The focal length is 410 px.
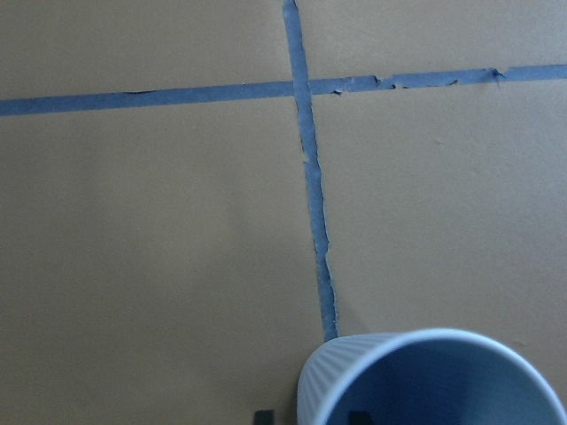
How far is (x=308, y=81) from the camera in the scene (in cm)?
25.0

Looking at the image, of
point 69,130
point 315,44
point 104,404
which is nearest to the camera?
point 104,404

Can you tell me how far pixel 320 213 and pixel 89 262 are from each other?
129 mm

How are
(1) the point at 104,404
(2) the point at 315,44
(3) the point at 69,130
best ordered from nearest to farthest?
(1) the point at 104,404, (3) the point at 69,130, (2) the point at 315,44

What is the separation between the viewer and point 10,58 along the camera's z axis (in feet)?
0.78

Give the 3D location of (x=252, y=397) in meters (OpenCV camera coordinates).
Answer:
(-0.017, 0.096, 0.216)

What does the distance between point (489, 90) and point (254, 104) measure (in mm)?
148

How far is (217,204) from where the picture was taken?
0.762ft

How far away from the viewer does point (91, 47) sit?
24.3 centimetres

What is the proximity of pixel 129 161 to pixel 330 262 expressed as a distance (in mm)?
126

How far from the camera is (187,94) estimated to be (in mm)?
242

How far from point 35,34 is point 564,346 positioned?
357mm

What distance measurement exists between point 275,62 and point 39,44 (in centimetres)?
13.9

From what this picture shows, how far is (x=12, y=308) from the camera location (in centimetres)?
21.4

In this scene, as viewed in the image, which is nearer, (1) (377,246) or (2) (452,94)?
(1) (377,246)

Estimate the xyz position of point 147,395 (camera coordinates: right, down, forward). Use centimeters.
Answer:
(-7.0, 9.3, 21.2)

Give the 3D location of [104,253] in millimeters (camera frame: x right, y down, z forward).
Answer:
(-97, 21, 223)

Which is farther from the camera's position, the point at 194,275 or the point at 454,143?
the point at 454,143

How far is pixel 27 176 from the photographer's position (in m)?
0.23

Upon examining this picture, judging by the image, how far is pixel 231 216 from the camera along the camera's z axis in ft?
0.76

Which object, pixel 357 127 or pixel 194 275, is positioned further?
pixel 357 127

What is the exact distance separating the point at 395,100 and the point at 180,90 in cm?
13.0

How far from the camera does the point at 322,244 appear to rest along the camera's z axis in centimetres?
23.3
